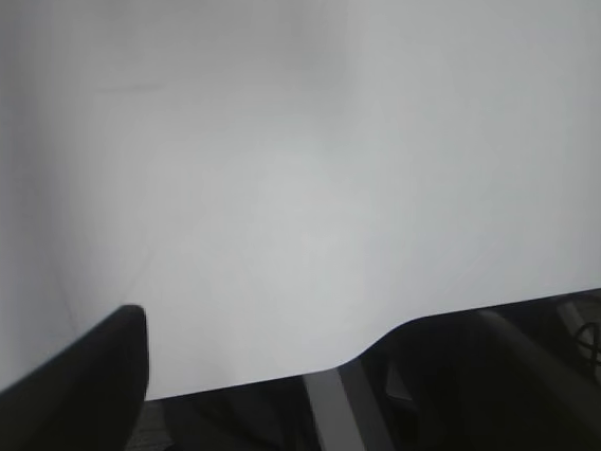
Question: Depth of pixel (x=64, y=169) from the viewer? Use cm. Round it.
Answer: 26 centimetres

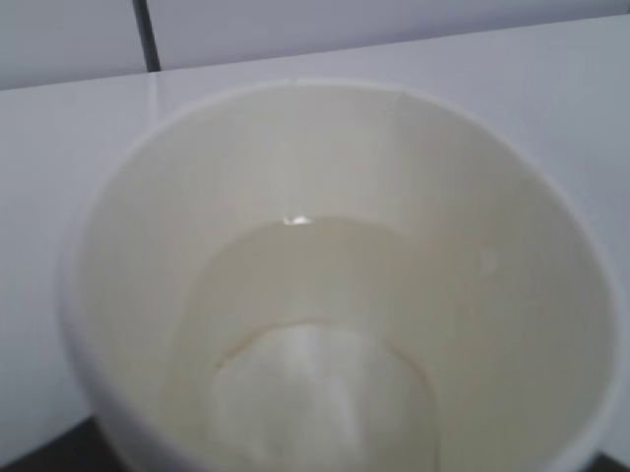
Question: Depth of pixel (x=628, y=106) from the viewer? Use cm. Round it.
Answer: 26 centimetres

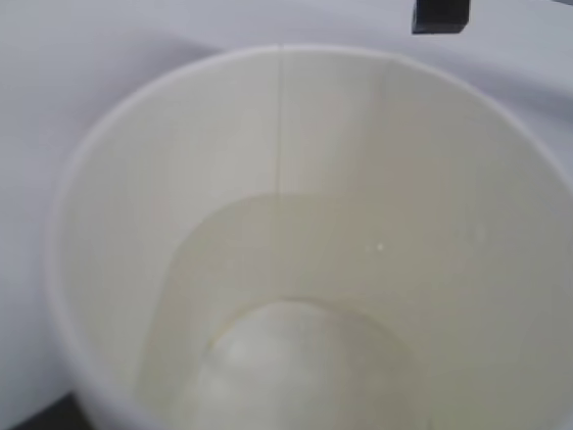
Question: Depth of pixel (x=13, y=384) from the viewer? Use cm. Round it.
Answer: 15 centimetres

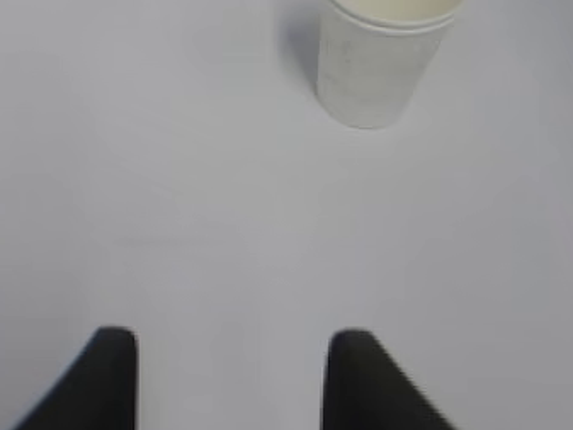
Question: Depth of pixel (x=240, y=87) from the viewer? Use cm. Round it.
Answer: 46 centimetres

